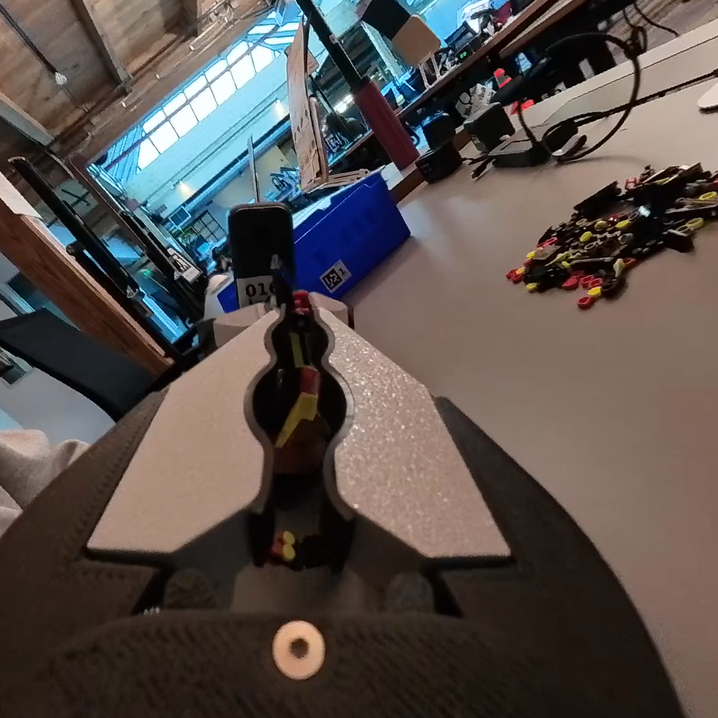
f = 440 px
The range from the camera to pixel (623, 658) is 2.3 inches.
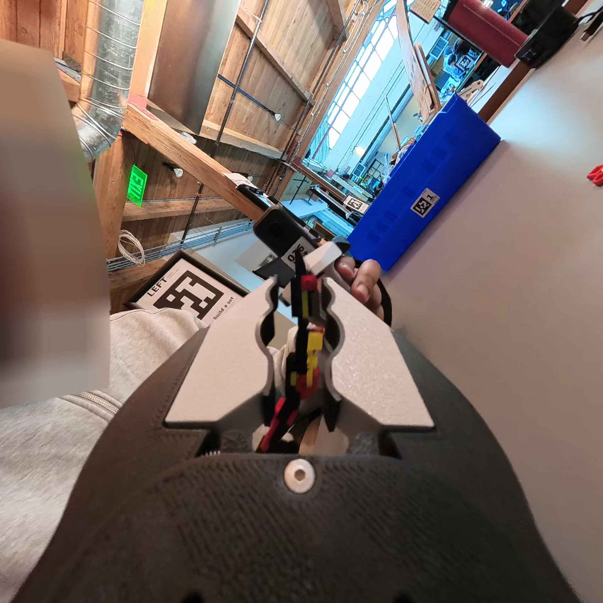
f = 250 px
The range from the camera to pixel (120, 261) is 128.1 inches.
